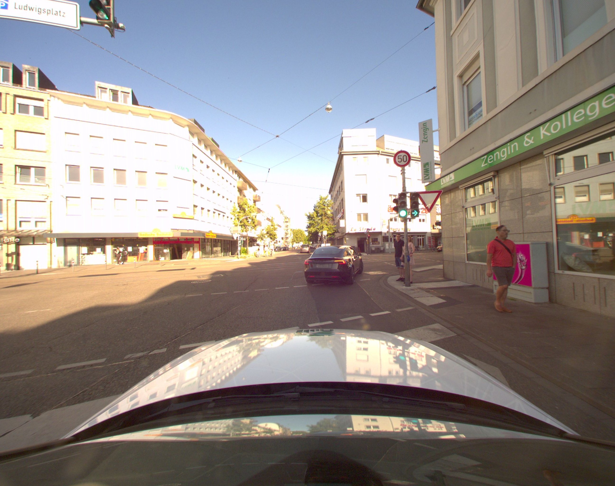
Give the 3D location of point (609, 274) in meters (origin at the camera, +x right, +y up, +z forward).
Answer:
(5.15, -0.56, 3.98)

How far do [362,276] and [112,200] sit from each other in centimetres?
2671

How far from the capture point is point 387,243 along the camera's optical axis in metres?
36.7

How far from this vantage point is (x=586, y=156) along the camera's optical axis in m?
5.24

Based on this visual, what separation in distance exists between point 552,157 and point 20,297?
15210 millimetres

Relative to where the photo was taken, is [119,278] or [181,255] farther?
[181,255]

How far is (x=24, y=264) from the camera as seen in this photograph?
21094mm

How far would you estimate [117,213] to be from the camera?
2365 cm

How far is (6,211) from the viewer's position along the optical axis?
25.0m

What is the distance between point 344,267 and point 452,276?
4.08 m

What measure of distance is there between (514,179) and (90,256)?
105 feet

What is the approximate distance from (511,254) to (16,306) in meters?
12.3

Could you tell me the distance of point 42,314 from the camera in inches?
206

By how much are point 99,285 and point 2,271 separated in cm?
2162

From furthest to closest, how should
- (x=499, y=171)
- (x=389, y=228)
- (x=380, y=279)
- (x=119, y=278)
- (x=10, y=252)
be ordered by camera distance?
1. (x=389, y=228)
2. (x=10, y=252)
3. (x=119, y=278)
4. (x=380, y=279)
5. (x=499, y=171)

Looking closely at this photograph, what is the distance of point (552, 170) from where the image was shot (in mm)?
4838

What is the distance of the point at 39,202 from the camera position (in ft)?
70.3

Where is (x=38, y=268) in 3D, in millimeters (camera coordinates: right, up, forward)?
(-25374, -2418, 21379)

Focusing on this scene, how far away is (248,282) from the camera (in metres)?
9.22

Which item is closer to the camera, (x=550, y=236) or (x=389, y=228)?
(x=550, y=236)

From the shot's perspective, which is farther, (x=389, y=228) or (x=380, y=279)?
(x=389, y=228)

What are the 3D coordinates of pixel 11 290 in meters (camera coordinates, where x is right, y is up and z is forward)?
(-11.53, -1.85, 8.82)

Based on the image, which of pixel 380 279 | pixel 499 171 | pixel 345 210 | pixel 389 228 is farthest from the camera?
pixel 345 210
